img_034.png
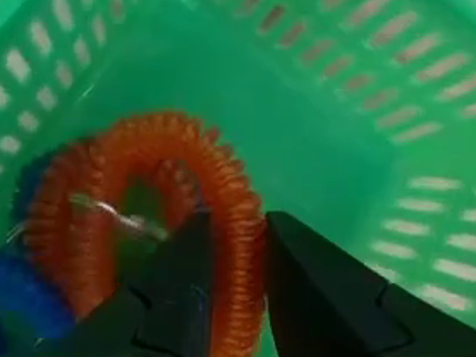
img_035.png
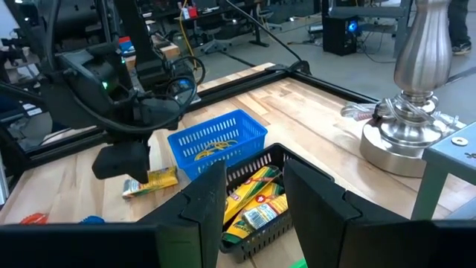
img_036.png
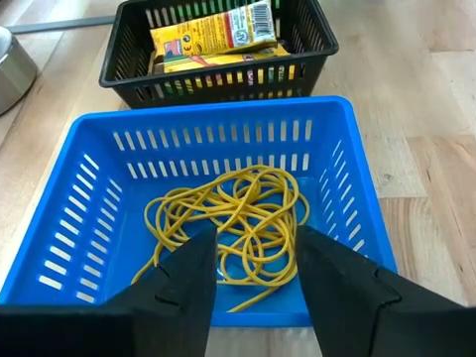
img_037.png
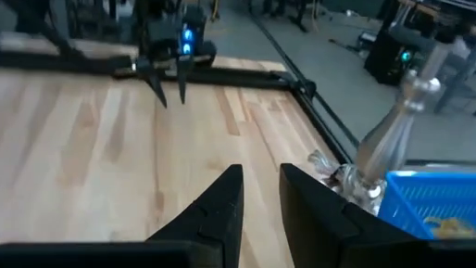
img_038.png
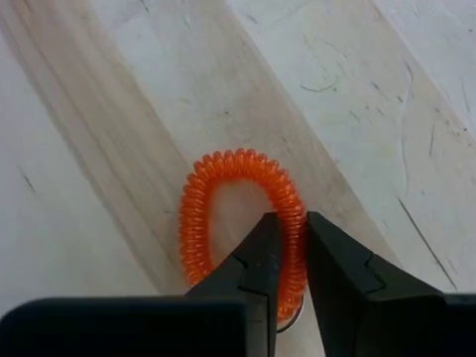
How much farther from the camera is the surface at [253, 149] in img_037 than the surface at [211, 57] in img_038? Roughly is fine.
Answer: 0.46 metres
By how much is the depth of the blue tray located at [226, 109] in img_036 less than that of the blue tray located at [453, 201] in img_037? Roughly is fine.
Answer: 0.13 metres
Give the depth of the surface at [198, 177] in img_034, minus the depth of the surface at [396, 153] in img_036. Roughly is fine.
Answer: -0.10 metres
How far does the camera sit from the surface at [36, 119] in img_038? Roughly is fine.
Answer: about 0.12 metres
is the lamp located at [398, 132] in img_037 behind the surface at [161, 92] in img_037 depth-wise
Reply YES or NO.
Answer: NO
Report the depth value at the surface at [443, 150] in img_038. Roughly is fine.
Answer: about 0.10 metres
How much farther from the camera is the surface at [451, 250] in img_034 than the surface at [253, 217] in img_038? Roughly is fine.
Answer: 0.03 metres
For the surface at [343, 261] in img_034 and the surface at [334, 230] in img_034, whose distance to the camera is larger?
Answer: the surface at [334, 230] in img_034
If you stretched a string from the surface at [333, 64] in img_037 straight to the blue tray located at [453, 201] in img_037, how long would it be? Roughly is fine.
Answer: about 3.41 metres
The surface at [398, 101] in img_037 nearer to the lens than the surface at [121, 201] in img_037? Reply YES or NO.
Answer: YES
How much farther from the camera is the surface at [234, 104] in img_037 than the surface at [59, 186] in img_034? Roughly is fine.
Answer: 0.58 metres
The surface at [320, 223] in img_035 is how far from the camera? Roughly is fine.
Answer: about 0.07 metres
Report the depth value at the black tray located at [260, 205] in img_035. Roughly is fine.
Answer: about 0.30 metres
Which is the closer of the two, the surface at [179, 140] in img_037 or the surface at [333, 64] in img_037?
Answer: the surface at [179, 140] in img_037
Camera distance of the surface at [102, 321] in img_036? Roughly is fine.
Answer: about 0.03 metres
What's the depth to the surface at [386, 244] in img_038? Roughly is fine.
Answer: about 0.10 metres
